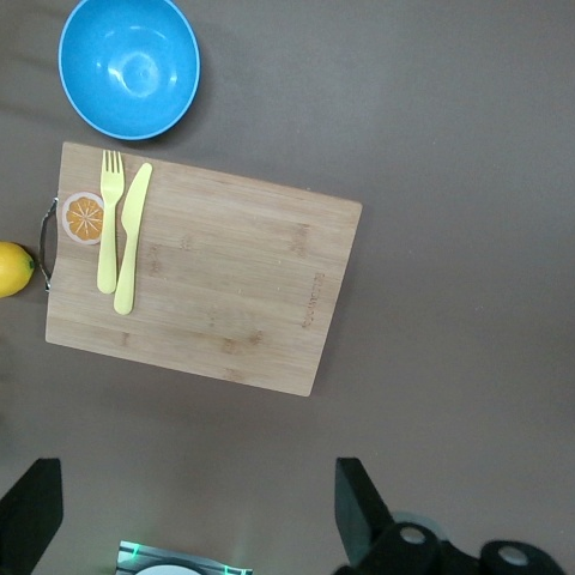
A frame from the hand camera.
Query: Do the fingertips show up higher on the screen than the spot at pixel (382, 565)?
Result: yes
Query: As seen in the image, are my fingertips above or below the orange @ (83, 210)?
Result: below
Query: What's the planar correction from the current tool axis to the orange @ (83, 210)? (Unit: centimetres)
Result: left 15.1 cm, up 12.2 cm
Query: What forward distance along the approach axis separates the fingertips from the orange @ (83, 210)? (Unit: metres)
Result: 0.359 m
